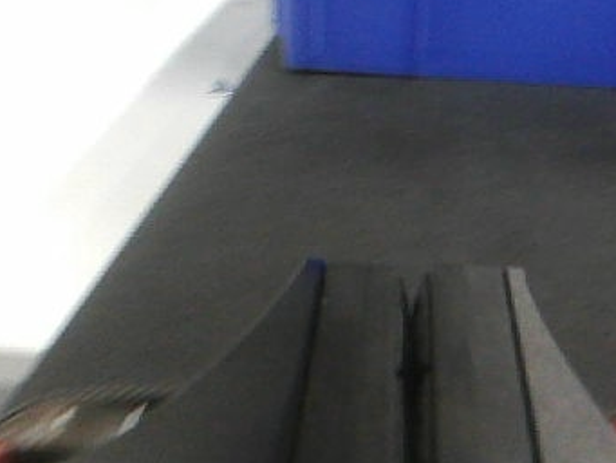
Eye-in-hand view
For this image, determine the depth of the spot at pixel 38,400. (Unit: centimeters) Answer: 31.2cm
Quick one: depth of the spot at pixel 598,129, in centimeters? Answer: 49.5cm
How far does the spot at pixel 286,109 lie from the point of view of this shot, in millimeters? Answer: 522mm
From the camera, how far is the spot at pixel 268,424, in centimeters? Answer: 8.6cm
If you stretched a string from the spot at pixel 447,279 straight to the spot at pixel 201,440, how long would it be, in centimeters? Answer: 4.6cm
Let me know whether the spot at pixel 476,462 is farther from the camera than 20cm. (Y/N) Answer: N
